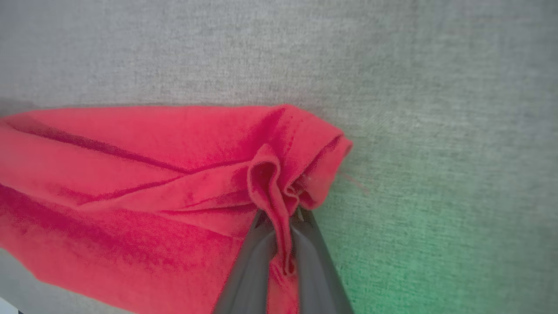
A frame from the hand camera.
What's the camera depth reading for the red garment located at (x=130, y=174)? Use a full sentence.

Judging by eye, the red garment located at (x=130, y=174) is 10.3 cm from the camera.

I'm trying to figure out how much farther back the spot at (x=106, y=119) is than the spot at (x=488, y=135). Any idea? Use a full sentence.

The difference in camera distance, the spot at (x=106, y=119) minus the spot at (x=488, y=135), is 3.3 cm.

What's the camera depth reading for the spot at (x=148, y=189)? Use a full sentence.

In this image, the depth of the spot at (x=148, y=189) is roughly 9.9 cm.

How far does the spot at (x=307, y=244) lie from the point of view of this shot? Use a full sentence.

Judging by eye, the spot at (x=307, y=244) is 6.7 cm from the camera.

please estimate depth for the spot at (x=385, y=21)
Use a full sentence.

In camera coordinates, the spot at (x=385, y=21) has a depth of 8.0 cm.

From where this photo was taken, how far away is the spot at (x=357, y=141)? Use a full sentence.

The depth at the spot at (x=357, y=141) is 8.4 cm.

